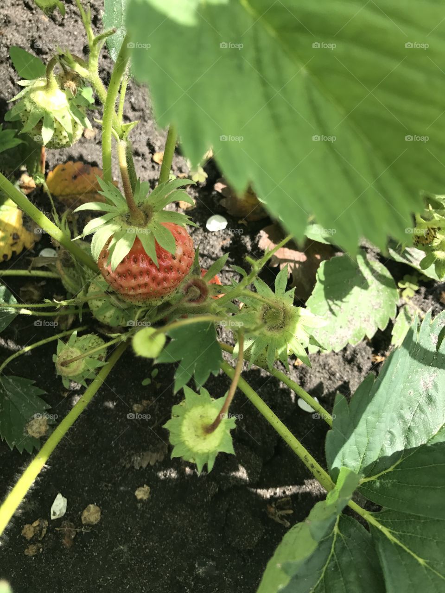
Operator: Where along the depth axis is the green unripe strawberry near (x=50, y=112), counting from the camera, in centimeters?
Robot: 19.4cm
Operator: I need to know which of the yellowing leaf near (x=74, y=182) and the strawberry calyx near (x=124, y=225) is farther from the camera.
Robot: the yellowing leaf
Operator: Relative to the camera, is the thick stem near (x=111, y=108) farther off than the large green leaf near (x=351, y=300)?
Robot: no
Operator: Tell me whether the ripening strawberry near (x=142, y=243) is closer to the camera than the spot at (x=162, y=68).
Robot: no
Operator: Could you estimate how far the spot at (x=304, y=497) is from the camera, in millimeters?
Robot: 248mm
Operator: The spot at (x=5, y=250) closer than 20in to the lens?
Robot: yes
